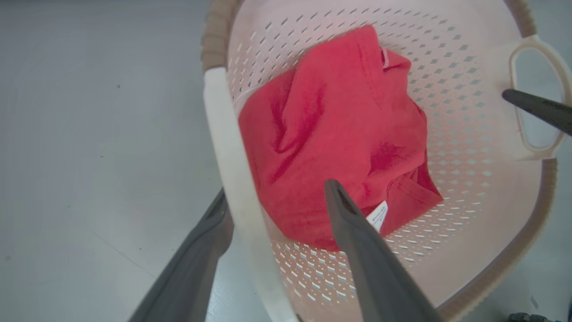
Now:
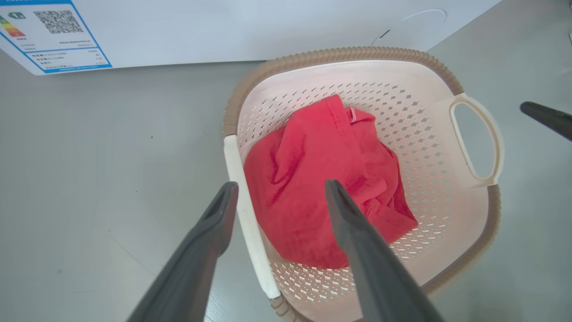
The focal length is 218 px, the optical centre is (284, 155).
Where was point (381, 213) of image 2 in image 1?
[403, 187]
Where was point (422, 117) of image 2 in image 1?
[470, 67]
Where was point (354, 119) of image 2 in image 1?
[386, 64]
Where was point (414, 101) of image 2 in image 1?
[464, 44]
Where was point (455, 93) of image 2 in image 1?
[524, 34]
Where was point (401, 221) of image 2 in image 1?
[424, 196]
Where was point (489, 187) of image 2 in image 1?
[544, 160]
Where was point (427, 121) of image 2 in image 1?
[476, 72]
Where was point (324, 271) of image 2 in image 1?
[336, 254]
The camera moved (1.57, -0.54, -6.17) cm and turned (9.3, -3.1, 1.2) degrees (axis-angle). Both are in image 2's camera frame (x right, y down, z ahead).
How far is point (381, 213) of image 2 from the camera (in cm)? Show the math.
Same point in image 1: (403, 187)
Lens distortion: small
With the camera's turn undone = (403, 187) rotated by (-9.3, 3.1, -1.2) degrees = (425, 223)
Parallax in x = 425 − 381 = 44 px
Pixels from centre = 425 − 284 = 141 px
Depth = (focal length × move right − pixels from centre × move ahead) / parallax = (218 × 1.57 − 141 × (-6.17)) / 44 = (342.26 − (-869.97)) / 44 = 1212.23 / 44 = 27.6 cm
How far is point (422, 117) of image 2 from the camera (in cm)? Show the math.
Same point in image 1: (470, 67)
Lens distortion: too large to triangulate
Depth ≈ 25.4 cm
